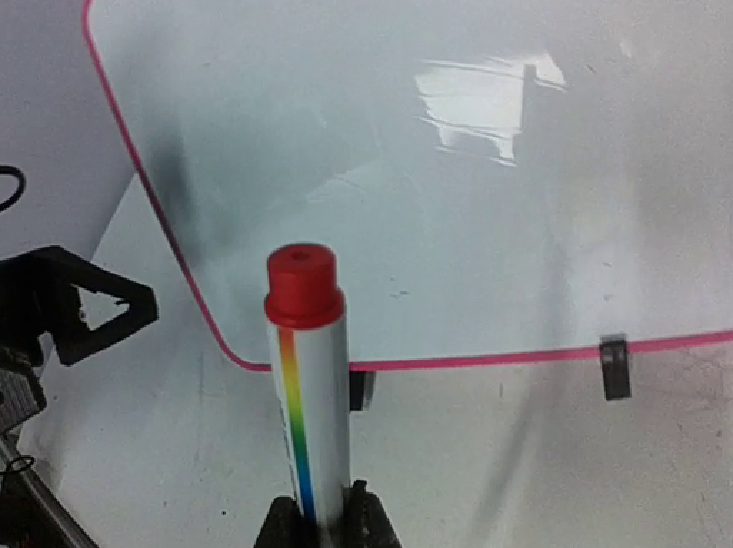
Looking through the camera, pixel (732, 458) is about seven inches away.
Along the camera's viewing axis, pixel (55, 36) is twenty-three inches out.
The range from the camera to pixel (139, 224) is twenty-four inches.
